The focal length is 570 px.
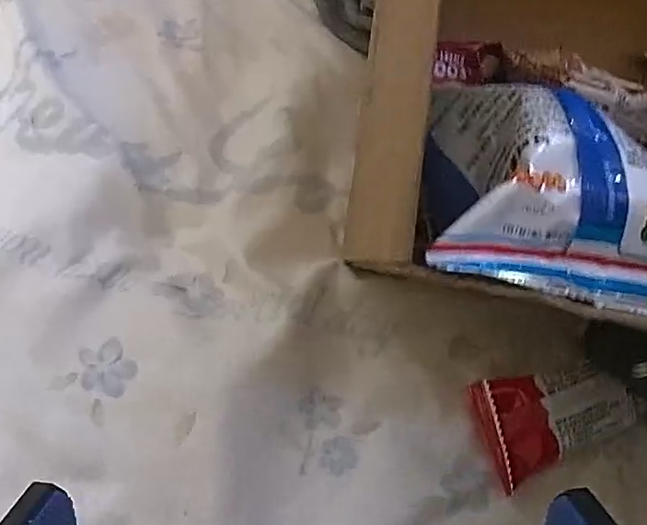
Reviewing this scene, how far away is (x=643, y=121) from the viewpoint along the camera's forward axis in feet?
0.63

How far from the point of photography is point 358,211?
19.5 cm

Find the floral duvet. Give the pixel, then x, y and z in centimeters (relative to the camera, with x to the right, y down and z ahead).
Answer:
(140, 291), at (-6.8, 1.0, 20.3)

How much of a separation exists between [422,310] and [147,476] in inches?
4.71

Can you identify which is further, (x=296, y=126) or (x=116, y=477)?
(x=296, y=126)

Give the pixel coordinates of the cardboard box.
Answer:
[398,89]

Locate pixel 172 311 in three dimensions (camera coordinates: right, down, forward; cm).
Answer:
(-5.5, 1.7, 20.0)

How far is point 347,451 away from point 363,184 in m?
0.09

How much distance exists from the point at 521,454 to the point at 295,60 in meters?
0.20

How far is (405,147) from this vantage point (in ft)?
0.45

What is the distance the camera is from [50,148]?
0.735 ft

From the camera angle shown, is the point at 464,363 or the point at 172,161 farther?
the point at 172,161

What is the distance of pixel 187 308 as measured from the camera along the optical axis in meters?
0.20

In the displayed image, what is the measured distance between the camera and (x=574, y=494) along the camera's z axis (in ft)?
0.31

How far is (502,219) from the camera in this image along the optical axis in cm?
14.2

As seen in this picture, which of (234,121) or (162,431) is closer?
(162,431)

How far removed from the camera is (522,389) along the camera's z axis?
0.20 meters

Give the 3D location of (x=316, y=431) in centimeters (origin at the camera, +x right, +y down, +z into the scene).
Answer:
(-0.2, 5.9, 19.2)

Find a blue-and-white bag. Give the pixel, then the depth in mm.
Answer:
(563, 199), 142 mm

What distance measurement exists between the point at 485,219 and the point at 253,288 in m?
0.09
